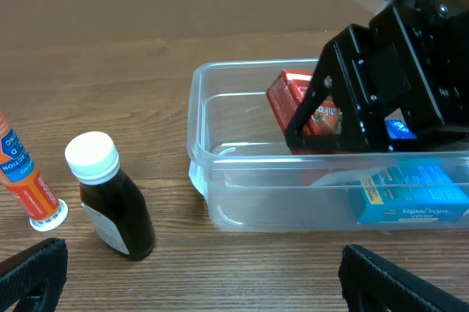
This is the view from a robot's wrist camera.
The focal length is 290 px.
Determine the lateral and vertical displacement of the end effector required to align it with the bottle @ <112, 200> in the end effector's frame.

Left: 6.0 cm / down: 3.9 cm.

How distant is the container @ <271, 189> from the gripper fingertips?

Approximately 12.4 cm.

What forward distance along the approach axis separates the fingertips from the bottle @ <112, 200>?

Approximately 8.6 cm.

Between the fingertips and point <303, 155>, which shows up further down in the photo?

The fingertips.

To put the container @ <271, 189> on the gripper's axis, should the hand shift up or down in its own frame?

Down.

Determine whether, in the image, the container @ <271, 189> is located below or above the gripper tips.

Above.

